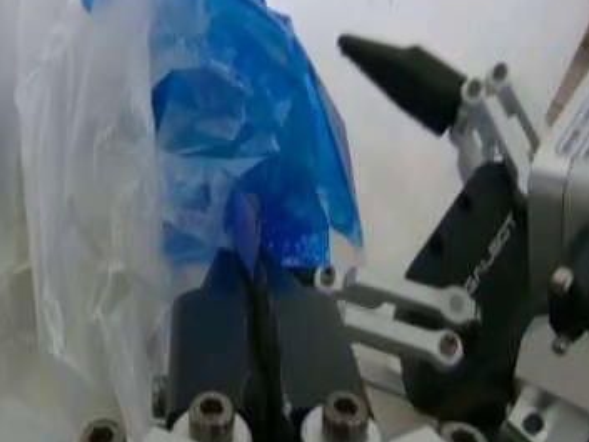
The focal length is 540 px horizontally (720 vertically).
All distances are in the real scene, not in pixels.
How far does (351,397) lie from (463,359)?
132 mm

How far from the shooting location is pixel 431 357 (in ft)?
0.684

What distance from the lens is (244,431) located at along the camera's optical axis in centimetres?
9.1

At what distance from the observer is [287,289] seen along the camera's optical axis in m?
0.123

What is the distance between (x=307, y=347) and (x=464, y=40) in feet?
1.386

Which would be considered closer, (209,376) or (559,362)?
(209,376)

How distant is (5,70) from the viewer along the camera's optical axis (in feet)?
0.757

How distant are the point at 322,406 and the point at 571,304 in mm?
130

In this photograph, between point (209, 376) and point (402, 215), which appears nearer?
point (209, 376)

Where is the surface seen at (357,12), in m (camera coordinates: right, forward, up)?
(0.042, 0.405, 0.109)

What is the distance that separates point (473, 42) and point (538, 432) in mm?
349

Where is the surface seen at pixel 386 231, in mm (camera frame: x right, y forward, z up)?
(86, 548, -8)

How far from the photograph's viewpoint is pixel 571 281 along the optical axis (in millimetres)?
194

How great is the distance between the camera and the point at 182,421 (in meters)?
0.090

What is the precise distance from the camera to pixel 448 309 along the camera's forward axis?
0.216 m

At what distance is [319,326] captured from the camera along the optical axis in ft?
0.374

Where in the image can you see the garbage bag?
(167, 190)
